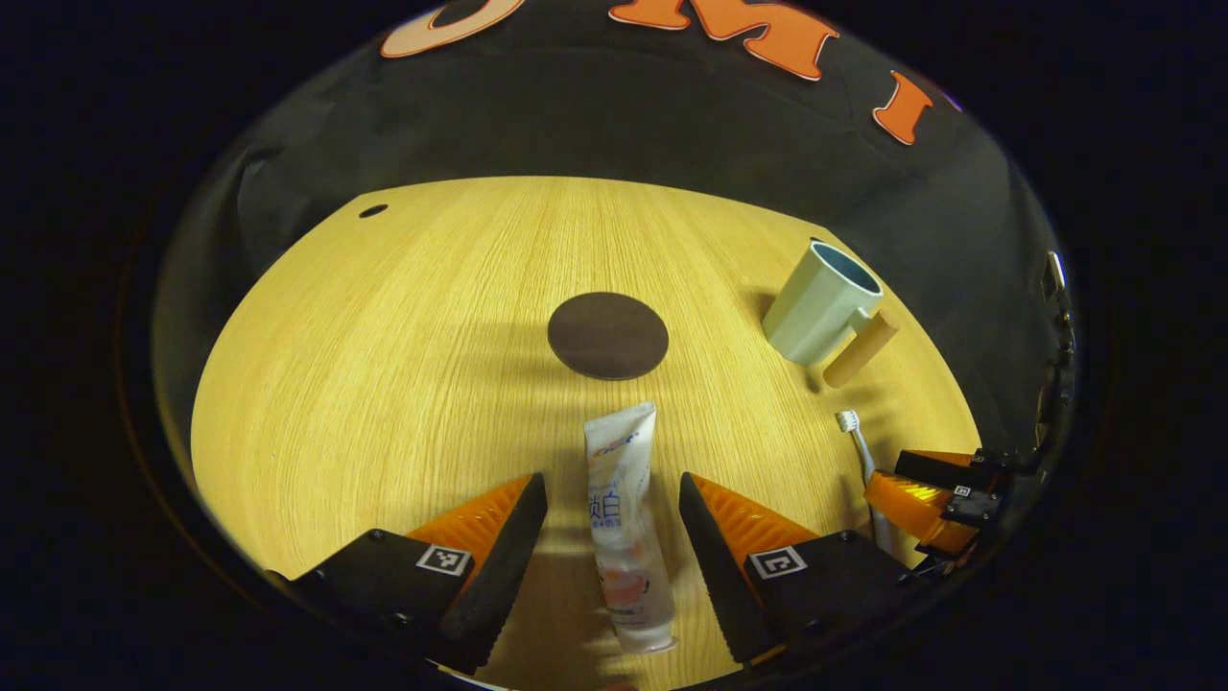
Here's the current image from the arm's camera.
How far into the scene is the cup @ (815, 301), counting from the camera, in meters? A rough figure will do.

about 0.19 m

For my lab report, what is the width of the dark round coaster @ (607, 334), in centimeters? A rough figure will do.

about 9 cm

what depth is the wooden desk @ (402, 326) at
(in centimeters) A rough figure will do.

about 19 cm

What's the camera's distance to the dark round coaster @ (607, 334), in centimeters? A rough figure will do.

about 21 cm

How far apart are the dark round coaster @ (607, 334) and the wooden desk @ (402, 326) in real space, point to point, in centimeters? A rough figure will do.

about 16 cm

